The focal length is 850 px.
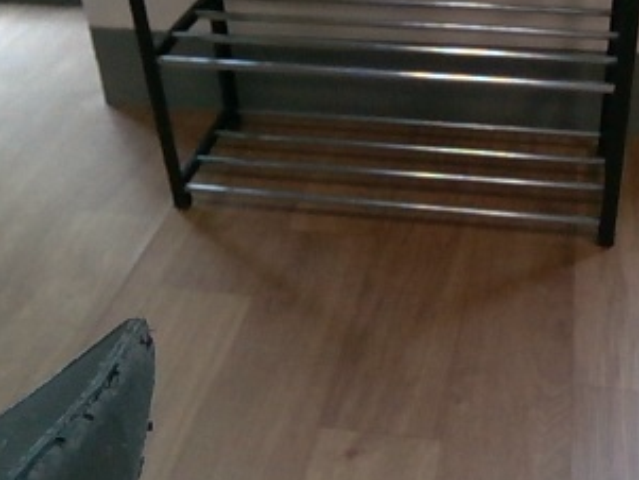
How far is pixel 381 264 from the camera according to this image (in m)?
0.925

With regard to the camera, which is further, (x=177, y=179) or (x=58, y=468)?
(x=177, y=179)

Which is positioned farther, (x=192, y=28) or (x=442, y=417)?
(x=192, y=28)

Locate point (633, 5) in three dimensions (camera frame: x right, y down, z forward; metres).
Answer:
(0.309, -0.230, 0.784)

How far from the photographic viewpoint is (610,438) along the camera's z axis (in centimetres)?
71.6

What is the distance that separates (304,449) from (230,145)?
505 mm

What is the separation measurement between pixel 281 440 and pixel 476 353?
0.651 ft

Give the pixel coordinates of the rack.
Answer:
[395, 24]

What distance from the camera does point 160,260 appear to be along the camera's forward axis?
966mm

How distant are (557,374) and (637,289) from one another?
0.150 meters

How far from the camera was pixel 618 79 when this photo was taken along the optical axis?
83.8 cm

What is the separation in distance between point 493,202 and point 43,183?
560 mm

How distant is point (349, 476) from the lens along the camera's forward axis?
723 millimetres

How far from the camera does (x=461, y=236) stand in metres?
0.947

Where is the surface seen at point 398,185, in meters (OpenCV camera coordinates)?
(0.098, -0.067, 1.037)

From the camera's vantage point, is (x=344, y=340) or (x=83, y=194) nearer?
(x=344, y=340)

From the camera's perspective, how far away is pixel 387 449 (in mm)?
740

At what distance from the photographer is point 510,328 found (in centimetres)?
82.8
